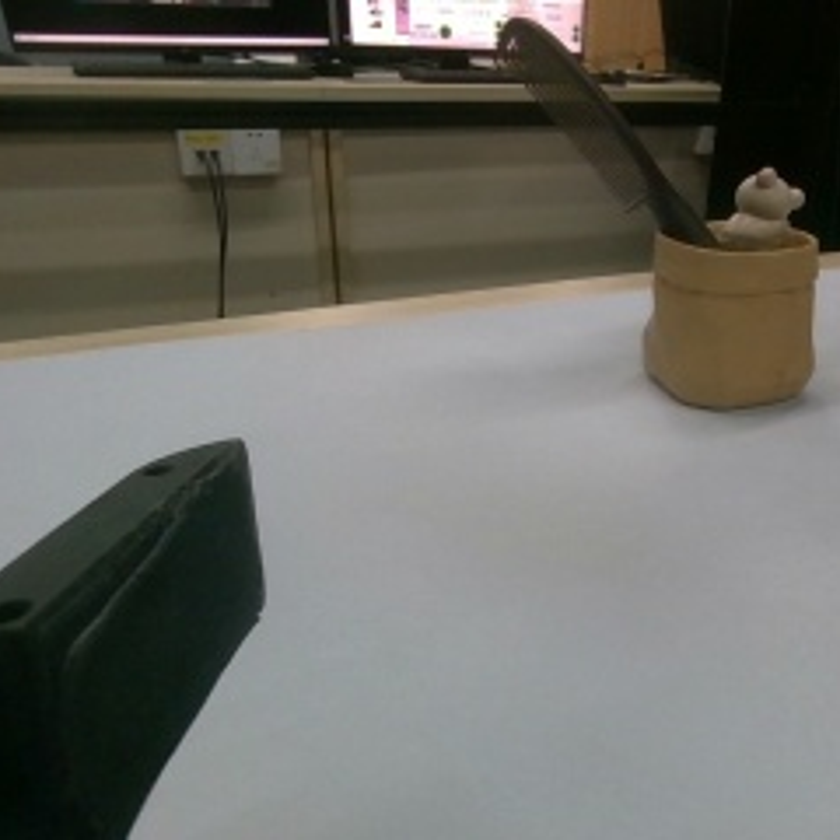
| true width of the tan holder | 7 cm |
